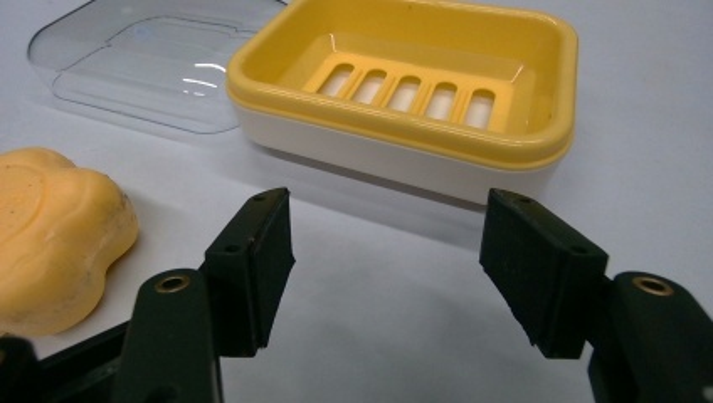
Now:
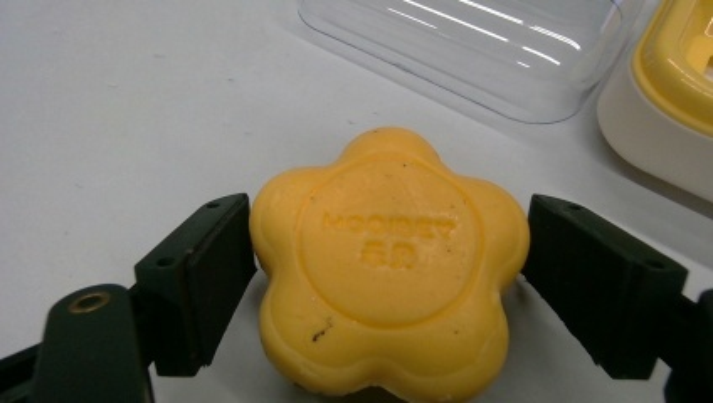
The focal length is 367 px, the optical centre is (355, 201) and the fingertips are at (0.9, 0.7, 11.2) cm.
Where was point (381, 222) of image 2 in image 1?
out of view
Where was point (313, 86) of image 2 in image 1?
[47, 140]
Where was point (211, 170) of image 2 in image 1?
out of view
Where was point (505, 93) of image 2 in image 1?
[197, 116]
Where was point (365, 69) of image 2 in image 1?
[95, 120]
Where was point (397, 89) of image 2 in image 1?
[116, 130]
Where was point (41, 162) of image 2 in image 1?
out of view
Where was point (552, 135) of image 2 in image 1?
[227, 138]
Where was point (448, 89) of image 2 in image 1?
[155, 122]
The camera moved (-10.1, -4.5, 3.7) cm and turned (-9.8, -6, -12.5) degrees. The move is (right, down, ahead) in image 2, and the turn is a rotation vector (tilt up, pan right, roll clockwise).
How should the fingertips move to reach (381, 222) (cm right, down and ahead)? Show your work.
Same point in image 1: out of view, so can't triangulate
Depth ~ 7.5 cm
Right of the camera = (x - centre x) * depth / focal length = (381 - 355) * 7.5 / 367 = 0.5 cm
Down from the camera = (y - centre y) * depth / focal length = (222 - 201) * 7.5 / 367 = 0.4 cm
From the fingertips = (right, down, depth) - fingertips = (0.5, 0.4, 7.5) - (0.9, 0.7, 11.2) = (-0.4, -0.3, -3.7) cm
Between the fingers? maybe
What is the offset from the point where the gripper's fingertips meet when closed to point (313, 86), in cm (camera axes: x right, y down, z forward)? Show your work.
Same point in image 1: (47, 140)
Lens distortion: small
Corrected for the turn = (47, 140) rotated by (9.8, 6, 12.5) degrees = (118, 20)
Disparity in x = 118 - 313 = -195 px
Pixels from centre = 118 - 355 = -237 px
Depth = (focal length * move right - pixels from centre * move ahead) / disparity = (367 * (-10.1) - (-237) * 3.7) / (-195) = (-3706.7 - (-876.9)) / (-195) = -2829.8 / (-195) = 14.5 cm
Right of the camera = (x - centre x) * depth / focal length = (313 - 355) * 14.5 / 367 = -1.7 cm
Down from the camera = (y - centre y) * depth / focal length = (86 - 201) * 14.5 / 367 = -4.5 cm
From the fingertips = (right, down, depth) - fingertips = (-1.7, -4.5, 14.5) - (0.9, 0.7, 11.2) = (-2.6, -5.2, 3.3) cm
Between the fingers? no
